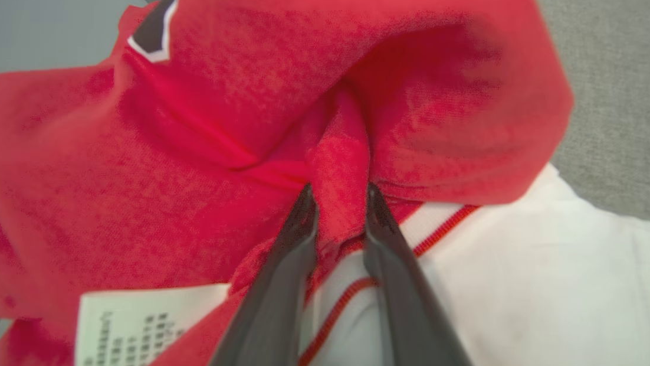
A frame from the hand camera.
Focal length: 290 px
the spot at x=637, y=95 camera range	114 mm.
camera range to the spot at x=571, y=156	109 mm.
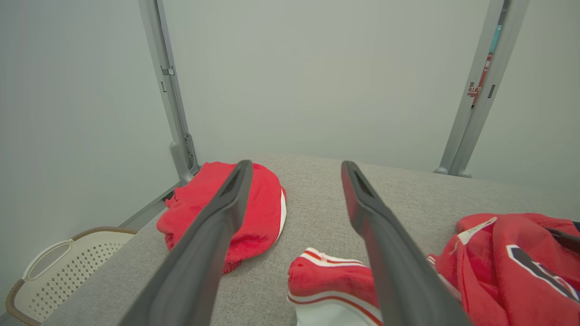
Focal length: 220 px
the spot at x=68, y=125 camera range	498 mm.
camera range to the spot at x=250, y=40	683 mm.
